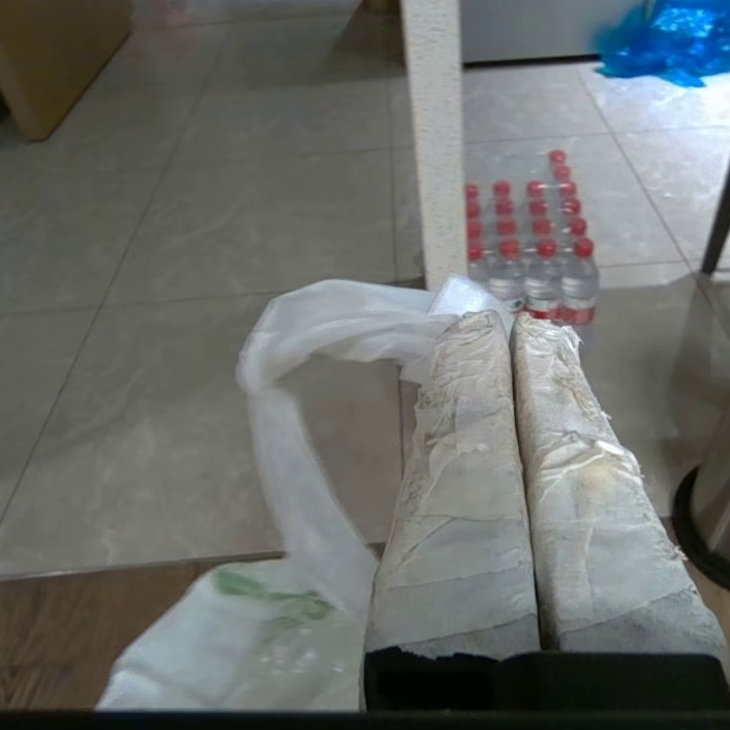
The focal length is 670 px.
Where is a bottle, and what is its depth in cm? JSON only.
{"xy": [581, 270], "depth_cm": 110.1}
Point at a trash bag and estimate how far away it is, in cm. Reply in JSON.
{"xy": [681, 39], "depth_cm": 207.1}
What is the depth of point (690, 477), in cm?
97.1
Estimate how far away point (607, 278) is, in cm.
137.1
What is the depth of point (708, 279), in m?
1.35
